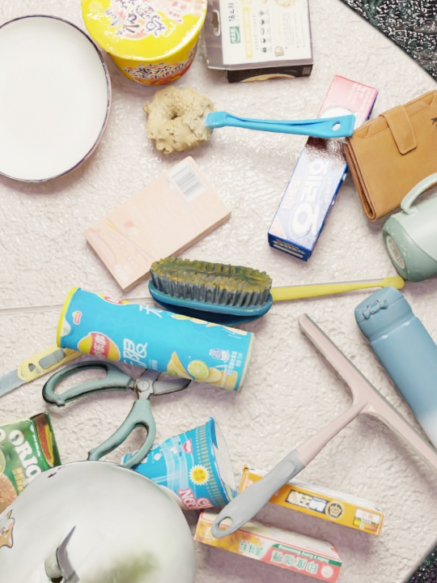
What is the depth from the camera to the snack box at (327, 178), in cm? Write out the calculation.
Edge pixels: (359, 82), (284, 253)
Actual size across the view ≈ 21.5 cm
Apparent size = √((359 − 284)² + (253 − 82)²) = 187 px
Focal length ≈ 740 px
Distance = focal length × actual size ÷ apparent size = 740 × 21.5 ÷ 187 = 85.1 cm
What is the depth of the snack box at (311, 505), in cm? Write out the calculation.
Edge pixels: (241, 478), (383, 521)
Actual size across the view ≈ 16.2 cm
Apparent size = √((383 − 241)² + (521 − 478)²) = 148 px
Distance = focal length × actual size ÷ apparent size = 740 × 16.2 ÷ 148 = 81.0 cm
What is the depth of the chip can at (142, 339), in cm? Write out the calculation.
Edge pixels: (60, 315), (248, 363)
Actual size across the view ≈ 21.7 cm
Apparent size = √((248 − 60)² + (363 − 315)²) = 194 px
Distance = focal length × actual size ÷ apparent size = 740 × 21.7 ÷ 194 = 82.8 cm
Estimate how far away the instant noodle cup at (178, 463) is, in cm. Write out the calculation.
Edge pixels: (134, 470), (220, 430)
Actual size across the view ≈ 10.5 cm
Apparent size = √((220 − 134)² + (470 − 430)²) = 95 px
Distance = focal length × actual size ÷ apparent size = 740 × 10.5 ÷ 95 = 81.8 cm
